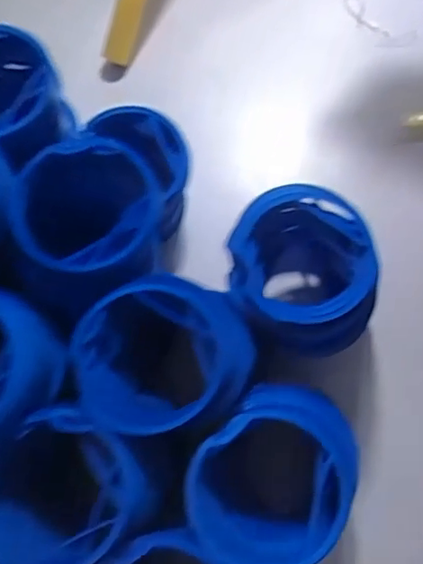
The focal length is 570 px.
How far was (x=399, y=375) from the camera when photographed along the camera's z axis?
46.6 centimetres

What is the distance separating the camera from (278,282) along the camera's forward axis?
0.497 meters

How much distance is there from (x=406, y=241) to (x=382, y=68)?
187 millimetres

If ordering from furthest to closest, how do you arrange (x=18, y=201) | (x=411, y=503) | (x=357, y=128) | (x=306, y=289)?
1. (x=357, y=128)
2. (x=306, y=289)
3. (x=411, y=503)
4. (x=18, y=201)

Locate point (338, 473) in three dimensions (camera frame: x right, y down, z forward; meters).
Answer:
(0.076, 0.115, 0.332)

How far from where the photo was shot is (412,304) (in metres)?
0.480

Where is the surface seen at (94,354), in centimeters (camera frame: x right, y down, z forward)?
(-7.3, 4.6, 36.6)

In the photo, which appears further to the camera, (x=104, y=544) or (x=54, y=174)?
(x=54, y=174)

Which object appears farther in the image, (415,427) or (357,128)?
(357,128)

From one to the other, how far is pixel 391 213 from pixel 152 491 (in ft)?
1.061

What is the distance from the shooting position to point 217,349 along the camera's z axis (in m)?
0.356

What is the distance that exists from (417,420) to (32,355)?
30.3 centimetres

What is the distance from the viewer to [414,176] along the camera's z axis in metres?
0.521

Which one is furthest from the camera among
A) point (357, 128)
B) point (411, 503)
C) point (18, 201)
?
point (357, 128)

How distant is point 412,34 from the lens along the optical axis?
57.4cm

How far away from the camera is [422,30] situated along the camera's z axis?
575 mm

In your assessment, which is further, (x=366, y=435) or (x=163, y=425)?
(x=366, y=435)

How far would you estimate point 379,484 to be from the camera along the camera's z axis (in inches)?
17.48

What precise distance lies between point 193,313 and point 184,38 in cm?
41.7

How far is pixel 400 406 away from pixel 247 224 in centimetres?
20.1

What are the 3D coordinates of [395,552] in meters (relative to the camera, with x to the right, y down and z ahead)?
(0.144, 0.212, 0.426)

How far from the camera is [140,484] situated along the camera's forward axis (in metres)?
0.338

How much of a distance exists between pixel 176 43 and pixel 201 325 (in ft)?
1.407
